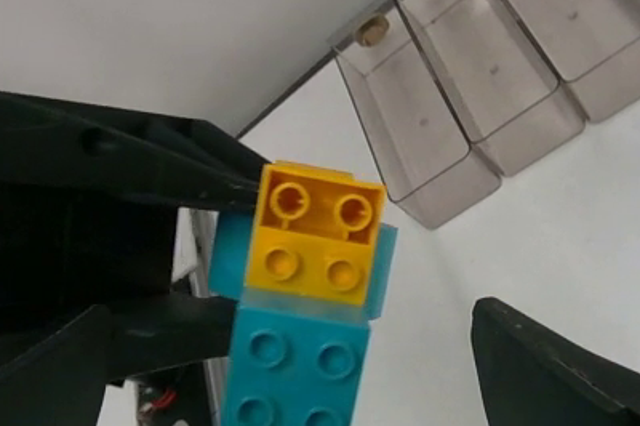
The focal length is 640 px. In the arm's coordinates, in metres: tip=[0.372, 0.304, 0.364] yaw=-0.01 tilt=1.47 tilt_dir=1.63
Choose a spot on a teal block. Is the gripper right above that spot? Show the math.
Teal block: at (298, 351)
Where the gripper would land: (291, 313)
Error right in the picture: about -0.001 m
Error up in the picture: about -0.008 m
Picture right, in the arm's axes = (cos(yaw), sin(yaw)) = (cos(-0.01), sin(-0.01)) = (1.000, -0.010)
Picture up, in the arm's axes = (-sin(yaw), cos(yaw)) = (0.010, 1.000)
Move = error right * picture right + error up * picture up = -0.001 * (1.000, -0.010) + (-0.008) * (0.010, 1.000) = (-0.001, -0.008) m
New position = tip + move = (0.372, 0.304) + (-0.001, -0.008) = (0.371, 0.296) m
Distance to move = sqrt((-0.001)^2 + (-0.008)^2) = 0.008 m
Lined up (within 0.02 m)? 0.008 < 0.02, so yes
